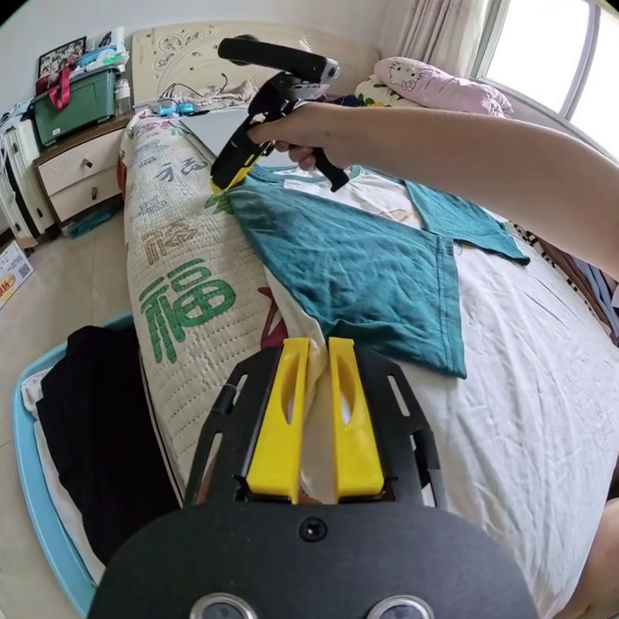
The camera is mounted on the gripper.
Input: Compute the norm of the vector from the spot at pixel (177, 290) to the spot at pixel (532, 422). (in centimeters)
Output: Just about 39.5 cm.
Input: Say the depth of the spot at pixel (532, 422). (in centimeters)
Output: It's about 16.7 cm away.
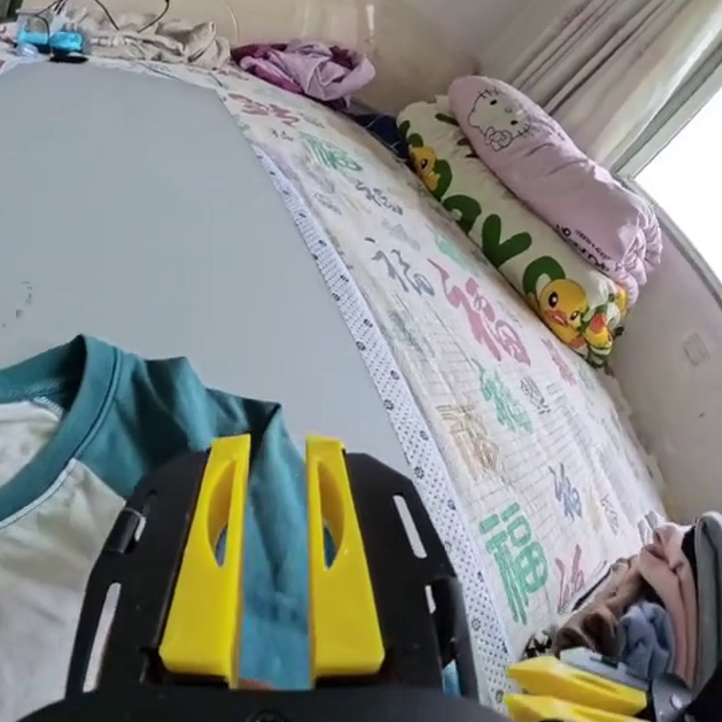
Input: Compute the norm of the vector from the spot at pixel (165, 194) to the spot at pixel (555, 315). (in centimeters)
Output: Just about 97.4 cm.
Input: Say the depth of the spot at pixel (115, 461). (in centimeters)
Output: It's about 16.1 cm away.
